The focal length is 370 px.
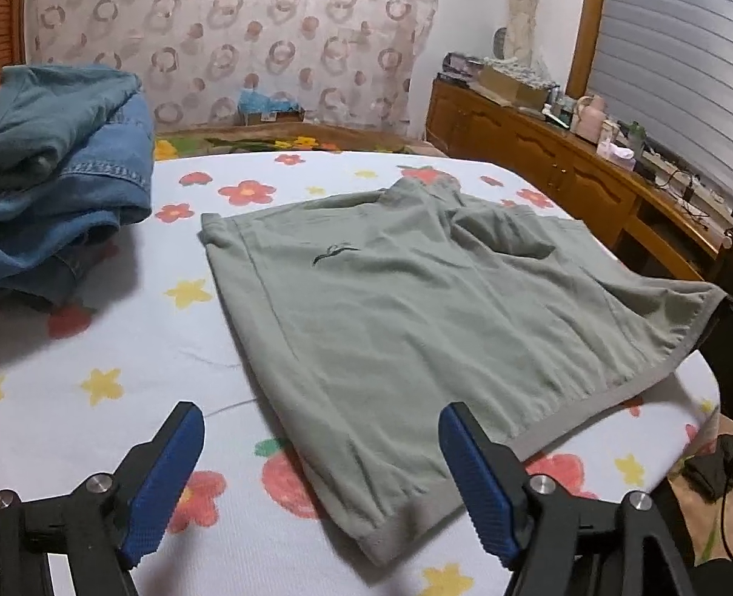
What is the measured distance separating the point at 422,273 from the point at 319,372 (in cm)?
11.4

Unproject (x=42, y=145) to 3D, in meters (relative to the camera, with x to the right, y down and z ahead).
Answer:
(-0.160, -0.081, 0.126)

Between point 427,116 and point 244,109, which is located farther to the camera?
point 427,116

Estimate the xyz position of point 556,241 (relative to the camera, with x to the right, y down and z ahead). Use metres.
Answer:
(0.203, -0.060, 0.360)

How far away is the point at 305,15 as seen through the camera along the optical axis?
5.195 feet

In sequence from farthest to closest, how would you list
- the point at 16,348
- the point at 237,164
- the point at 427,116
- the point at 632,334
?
the point at 427,116, the point at 237,164, the point at 632,334, the point at 16,348

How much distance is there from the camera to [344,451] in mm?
145

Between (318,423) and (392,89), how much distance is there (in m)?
2.27

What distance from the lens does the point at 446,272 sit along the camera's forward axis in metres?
0.27

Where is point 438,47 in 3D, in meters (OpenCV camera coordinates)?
(0.487, -1.534, 1.925)

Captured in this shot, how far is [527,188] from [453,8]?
2.08 m

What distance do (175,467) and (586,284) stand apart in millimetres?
323

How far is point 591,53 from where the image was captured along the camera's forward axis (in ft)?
4.78

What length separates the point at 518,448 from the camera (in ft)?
0.56

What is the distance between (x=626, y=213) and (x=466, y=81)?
4.034ft

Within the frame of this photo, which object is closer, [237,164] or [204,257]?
[204,257]

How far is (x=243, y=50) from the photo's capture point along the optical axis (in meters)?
1.60

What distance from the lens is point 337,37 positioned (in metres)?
1.72

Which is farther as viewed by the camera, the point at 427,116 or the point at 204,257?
the point at 427,116

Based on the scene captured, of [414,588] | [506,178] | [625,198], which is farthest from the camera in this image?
[625,198]

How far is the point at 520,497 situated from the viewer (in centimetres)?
6.9

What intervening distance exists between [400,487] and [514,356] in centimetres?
12.3

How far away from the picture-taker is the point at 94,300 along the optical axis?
7.73 inches
